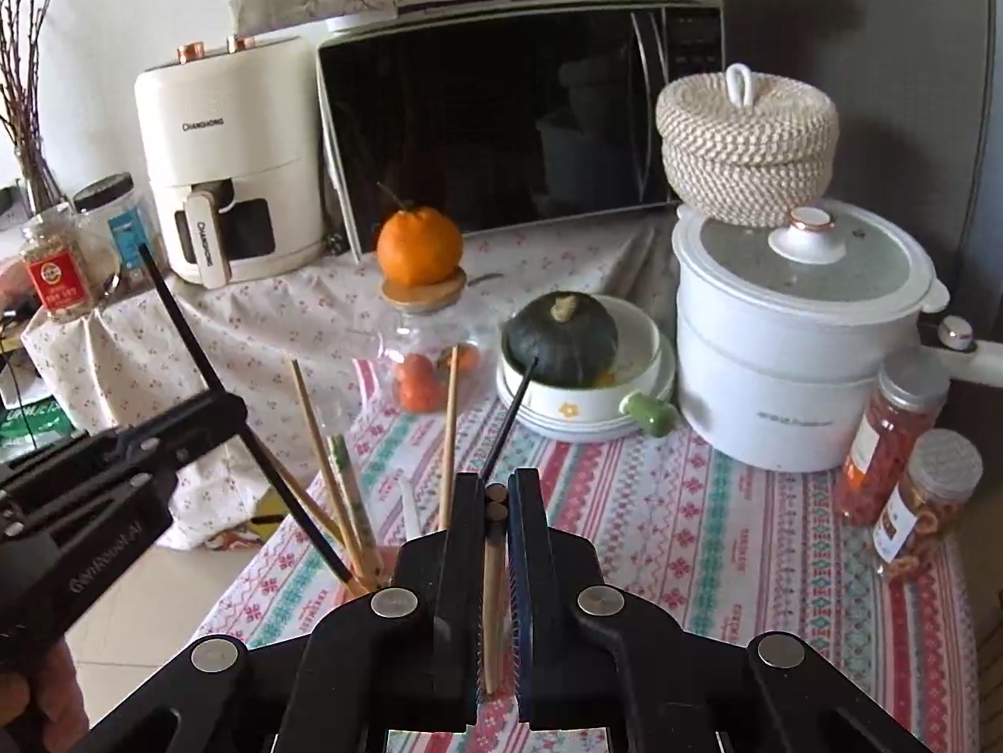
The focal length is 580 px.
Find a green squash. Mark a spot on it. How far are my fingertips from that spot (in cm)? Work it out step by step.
Where the fingertips would meet: pixel (501, 489), depth ≈ 12.9 cm
Green squash: pixel (569, 332), depth ≈ 51.4 cm
Ahead = object depth - fingertip depth = 51.4 - 12.9 = 38.5 cm
Right of the fingertips ≈ 6.4 cm
Down from the fingertips ≈ -3.5 cm
Straight-line distance = √(ahead² + right² + down²) = √(38.5² + 6.4² + (-3.5)²) = 39.2 cm
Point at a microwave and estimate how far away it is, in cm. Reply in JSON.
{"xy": [495, 114], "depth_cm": 59.7}
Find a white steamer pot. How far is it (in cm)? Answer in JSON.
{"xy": [794, 315], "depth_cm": 36.7}
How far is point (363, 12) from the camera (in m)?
0.495
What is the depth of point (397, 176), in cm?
61.0
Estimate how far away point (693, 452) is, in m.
0.507
